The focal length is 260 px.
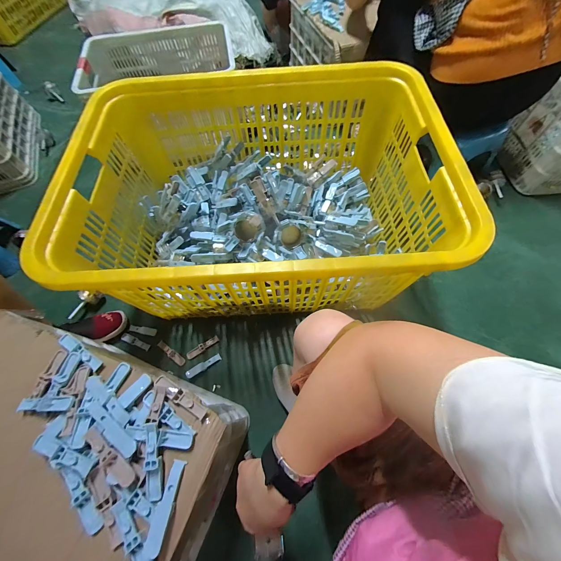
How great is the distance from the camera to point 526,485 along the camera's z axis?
4.64 inches

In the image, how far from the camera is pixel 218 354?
757mm

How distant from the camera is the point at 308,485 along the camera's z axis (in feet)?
0.937

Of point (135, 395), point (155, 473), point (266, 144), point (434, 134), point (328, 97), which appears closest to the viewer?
point (155, 473)

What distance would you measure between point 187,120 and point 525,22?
0.909 meters

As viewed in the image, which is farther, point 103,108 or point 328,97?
point 328,97

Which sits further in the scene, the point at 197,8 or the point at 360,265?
the point at 197,8

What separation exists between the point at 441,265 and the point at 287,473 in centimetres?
36.7

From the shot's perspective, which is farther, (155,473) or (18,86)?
(18,86)

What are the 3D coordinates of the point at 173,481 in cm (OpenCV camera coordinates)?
(-15.1, 28.5, 36.6)

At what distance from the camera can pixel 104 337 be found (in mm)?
735

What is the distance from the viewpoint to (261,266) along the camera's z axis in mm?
416

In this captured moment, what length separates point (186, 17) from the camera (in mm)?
1170

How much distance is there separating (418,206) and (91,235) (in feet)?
2.492

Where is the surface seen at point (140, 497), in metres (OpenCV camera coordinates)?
(-0.195, 0.302, 0.359)

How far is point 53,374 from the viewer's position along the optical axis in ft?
1.414

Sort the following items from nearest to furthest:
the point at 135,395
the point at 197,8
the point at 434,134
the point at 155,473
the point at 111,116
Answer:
the point at 155,473 < the point at 135,395 < the point at 434,134 < the point at 111,116 < the point at 197,8

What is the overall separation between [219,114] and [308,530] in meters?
1.119

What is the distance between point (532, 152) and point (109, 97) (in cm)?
139.2

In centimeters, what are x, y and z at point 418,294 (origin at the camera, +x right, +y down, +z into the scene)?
(43.3, 4.4, 80.9)

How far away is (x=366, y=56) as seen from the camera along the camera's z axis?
3.097ft

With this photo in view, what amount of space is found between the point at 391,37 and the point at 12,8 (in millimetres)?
2348

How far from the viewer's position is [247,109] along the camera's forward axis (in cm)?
74.1
